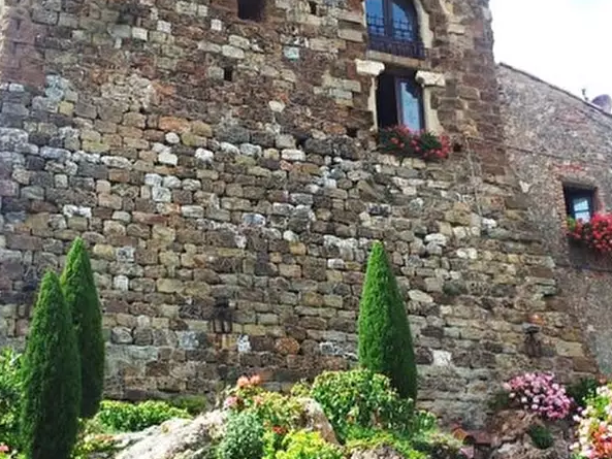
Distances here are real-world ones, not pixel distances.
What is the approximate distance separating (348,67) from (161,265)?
4.85 m

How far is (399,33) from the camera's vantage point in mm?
16883

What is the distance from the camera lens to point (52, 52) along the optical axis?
14.2 meters

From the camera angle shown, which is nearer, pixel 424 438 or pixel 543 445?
pixel 424 438

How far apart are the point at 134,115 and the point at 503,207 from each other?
6149 mm

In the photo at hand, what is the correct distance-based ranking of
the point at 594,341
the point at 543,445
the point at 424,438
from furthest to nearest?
1. the point at 594,341
2. the point at 543,445
3. the point at 424,438

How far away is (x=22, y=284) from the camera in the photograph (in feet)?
41.4

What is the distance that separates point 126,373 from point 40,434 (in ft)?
12.7

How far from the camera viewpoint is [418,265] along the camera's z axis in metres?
15.1

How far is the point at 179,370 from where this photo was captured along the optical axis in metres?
12.9

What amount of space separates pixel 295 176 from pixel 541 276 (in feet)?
14.2

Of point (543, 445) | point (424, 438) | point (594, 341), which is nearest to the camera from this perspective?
point (424, 438)

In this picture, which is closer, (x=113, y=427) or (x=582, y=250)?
(x=113, y=427)

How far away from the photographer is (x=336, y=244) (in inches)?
578

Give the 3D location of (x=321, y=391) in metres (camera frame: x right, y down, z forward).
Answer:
(0.18, 1.90, 11.44)

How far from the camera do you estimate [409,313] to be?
48.0ft

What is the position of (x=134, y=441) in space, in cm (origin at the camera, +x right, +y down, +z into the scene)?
(-183, 227, 1047)

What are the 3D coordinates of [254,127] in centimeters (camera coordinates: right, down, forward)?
(-78, -155, 1496)

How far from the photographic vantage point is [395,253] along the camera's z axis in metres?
15.0

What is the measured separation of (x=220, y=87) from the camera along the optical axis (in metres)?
15.0

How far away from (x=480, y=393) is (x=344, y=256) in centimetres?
287

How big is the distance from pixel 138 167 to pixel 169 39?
2250mm

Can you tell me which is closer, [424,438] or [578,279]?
[424,438]
